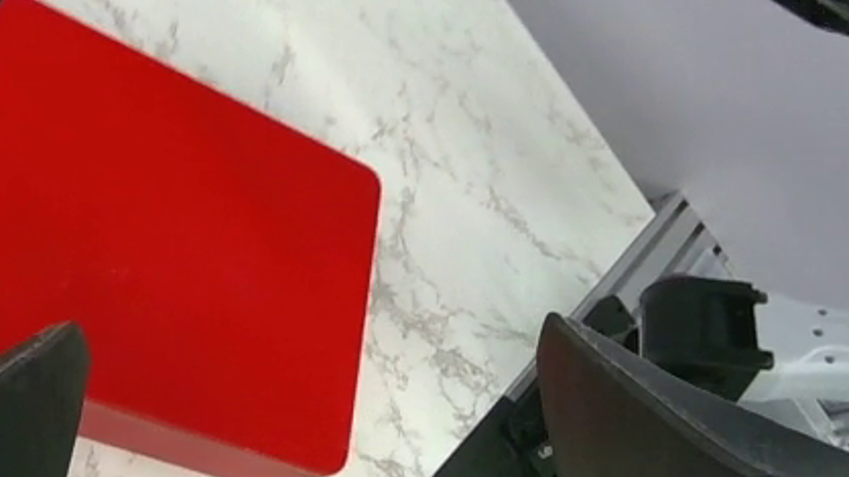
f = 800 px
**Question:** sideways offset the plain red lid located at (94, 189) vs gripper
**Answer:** Left 10.9 cm.

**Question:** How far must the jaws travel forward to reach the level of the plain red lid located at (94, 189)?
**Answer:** Approx. 19.3 cm.

